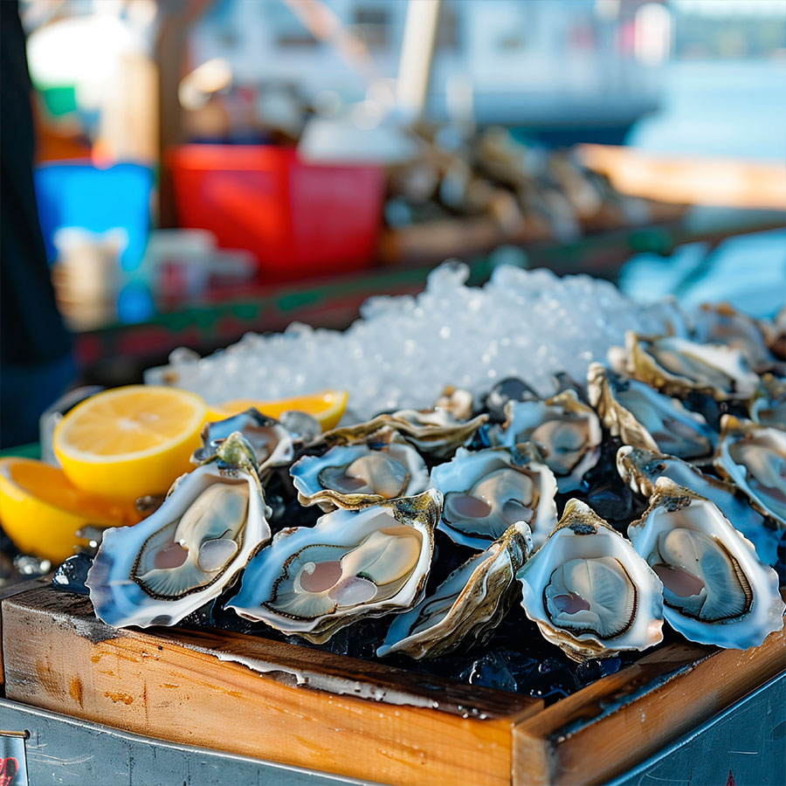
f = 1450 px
The red plastic crate at 281,206 or the oyster at 342,568, which one's closer? Use a full sentence.
Comparing how far the oyster at 342,568 and the red plastic crate at 281,206 are from the camera, the nearer is the oyster.
Range to the spot at 329,562? No need to be exact. Use a full sentence.
The photo places the spot at 329,562 at a depth of 0.7 metres.
What's the straight distance from the oyster at 342,568 over to the red plastic crate at 281,206? No need to be exact. Use a full sentence.
The distance from the oyster at 342,568 to the red plastic crate at 281,206 is 1.9 metres.
What's the z-distance of the spot at 242,481 from the camera? No need to be exact. Use a full sentence.
The photo places the spot at 242,481 at a depth of 0.8 metres.
For this image, determine the depth of the spot at 308,301. No need to be exact. Use a full sentence.
Relative to the camera, the spot at 308,301 sits at a depth of 2.5 metres.
What distance is the spot at 102,191 from the camera at? No need to be exact. Use a full sentence.
The camera sees the spot at 102,191 at a depth of 2.3 metres.
